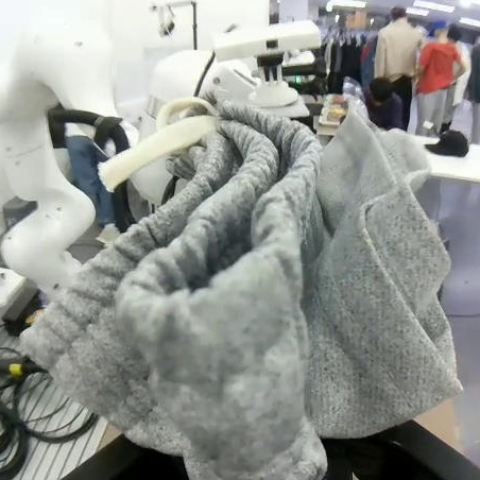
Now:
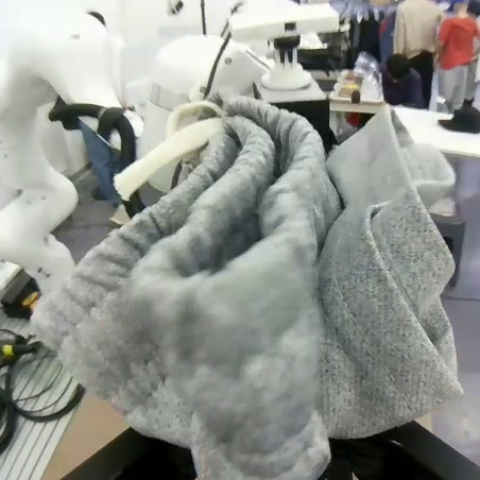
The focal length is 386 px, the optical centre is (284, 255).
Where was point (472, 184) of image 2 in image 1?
[450, 205]
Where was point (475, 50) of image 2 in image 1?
[454, 74]
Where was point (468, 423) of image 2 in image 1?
[460, 431]
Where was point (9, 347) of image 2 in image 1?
[17, 366]
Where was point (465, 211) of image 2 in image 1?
[447, 231]
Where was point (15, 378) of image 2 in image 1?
[23, 398]
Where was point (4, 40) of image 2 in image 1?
out of view
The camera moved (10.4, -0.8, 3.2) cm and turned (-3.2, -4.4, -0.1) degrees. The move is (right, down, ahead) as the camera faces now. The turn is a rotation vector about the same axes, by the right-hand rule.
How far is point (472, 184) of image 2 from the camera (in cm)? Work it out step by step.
Match in image 1: (450, 205)
Lens distortion: too large to triangulate
Estimated depth ≈ 319.9 cm
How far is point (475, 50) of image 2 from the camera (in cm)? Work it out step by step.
Match in image 1: (454, 74)
Lens distortion: too large to triangulate
Estimated depth ≈ 307.6 cm
